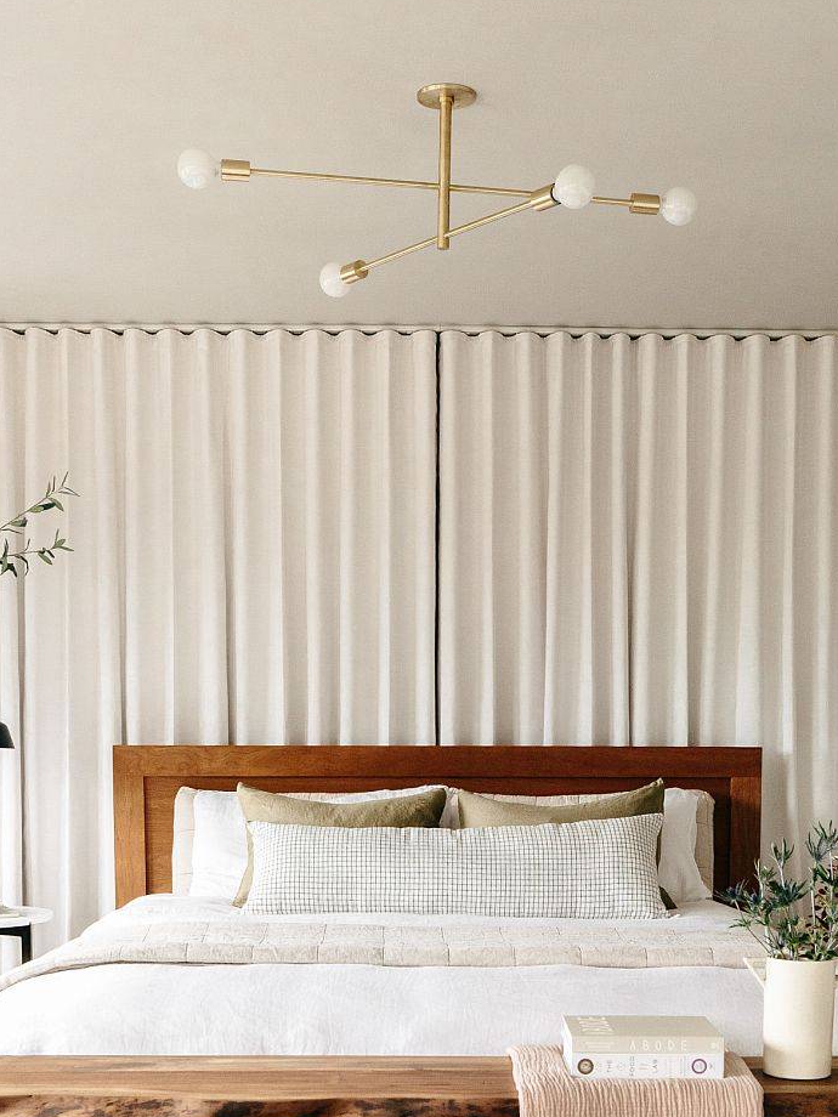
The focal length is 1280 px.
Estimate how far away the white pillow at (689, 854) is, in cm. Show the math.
Edge pixels: (686, 789), (686, 906)
Real size ≈ 39.2 cm
Apparent size = 906 - 789 = 117 px
Depth = focal length · real size / apparent size = 1280 · 39.2 / 117 = 428.9 cm
